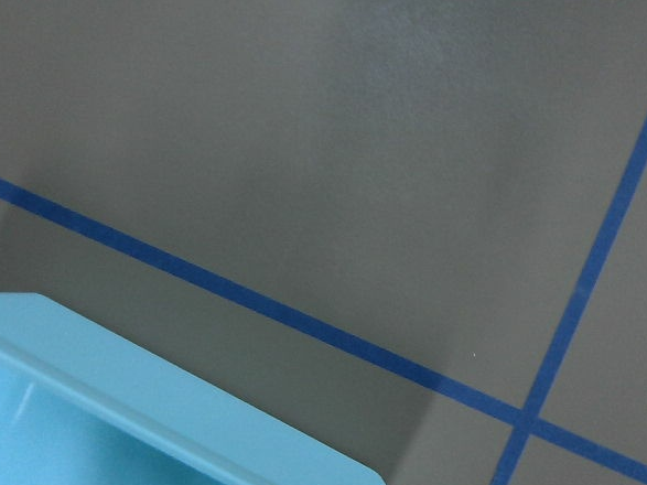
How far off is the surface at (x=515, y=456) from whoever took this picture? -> 28.1 centimetres or so.
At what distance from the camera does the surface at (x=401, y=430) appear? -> Roughly 27.9 centimetres.
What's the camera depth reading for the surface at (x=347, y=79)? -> The surface at (x=347, y=79) sits about 27.7 centimetres away.
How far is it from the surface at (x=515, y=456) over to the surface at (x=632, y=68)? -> The distance is about 22.4 centimetres.
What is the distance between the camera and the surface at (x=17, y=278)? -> The camera is 27.3 centimetres from the surface at (x=17, y=278).
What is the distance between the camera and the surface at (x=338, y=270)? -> The camera is 27.8 centimetres from the surface at (x=338, y=270).
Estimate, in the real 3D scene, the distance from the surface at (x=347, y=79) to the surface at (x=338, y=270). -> About 10.4 centimetres.
